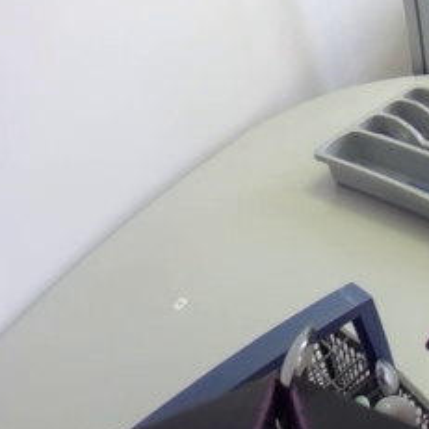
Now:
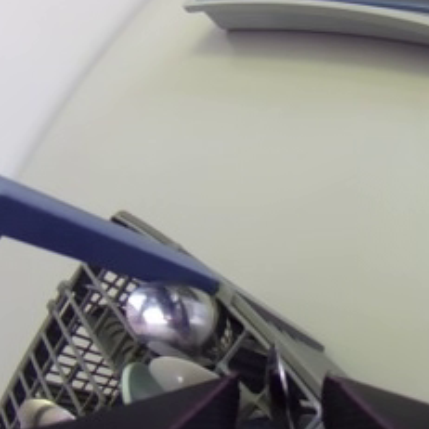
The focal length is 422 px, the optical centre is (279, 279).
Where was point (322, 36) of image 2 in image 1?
[414, 216]
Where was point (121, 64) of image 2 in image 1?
[234, 173]
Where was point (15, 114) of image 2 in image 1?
[128, 177]
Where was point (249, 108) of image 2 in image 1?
[355, 256]
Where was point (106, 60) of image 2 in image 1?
[217, 163]
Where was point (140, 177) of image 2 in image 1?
[254, 279]
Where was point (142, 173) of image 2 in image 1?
[256, 277]
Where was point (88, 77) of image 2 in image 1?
[197, 170]
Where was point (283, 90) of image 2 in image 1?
[382, 250]
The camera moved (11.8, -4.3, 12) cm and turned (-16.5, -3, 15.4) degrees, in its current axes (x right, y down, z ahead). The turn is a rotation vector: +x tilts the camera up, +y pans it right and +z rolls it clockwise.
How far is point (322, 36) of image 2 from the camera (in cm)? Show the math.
Same point in image 1: (414, 216)
Lens distortion: too large to triangulate
Depth by eye ≈ 36.2 cm
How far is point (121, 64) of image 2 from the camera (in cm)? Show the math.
Same point in image 1: (234, 173)
Lens distortion: too large to triangulate
Depth by eye ≈ 54.3 cm
